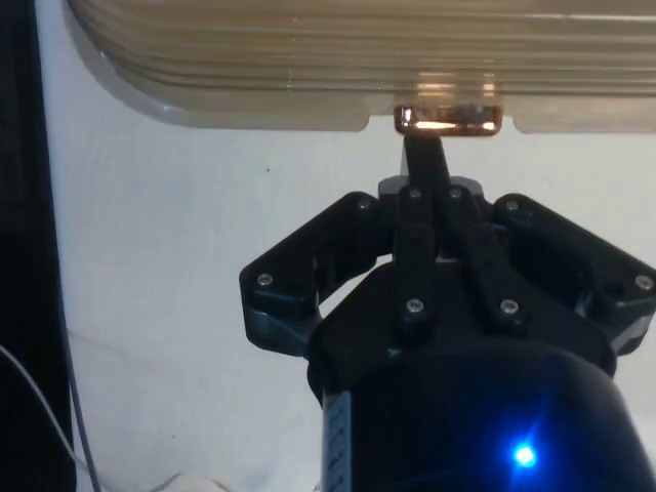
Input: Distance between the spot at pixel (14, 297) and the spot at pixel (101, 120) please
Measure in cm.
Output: 22.7 centimeters
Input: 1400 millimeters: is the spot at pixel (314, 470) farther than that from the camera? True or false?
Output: false
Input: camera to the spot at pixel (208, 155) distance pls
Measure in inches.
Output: 20.4 inches
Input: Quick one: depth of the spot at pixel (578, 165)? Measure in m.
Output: 0.525 meters
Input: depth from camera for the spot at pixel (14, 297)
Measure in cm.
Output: 61.7 centimeters
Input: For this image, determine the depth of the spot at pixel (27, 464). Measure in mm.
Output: 805 millimeters
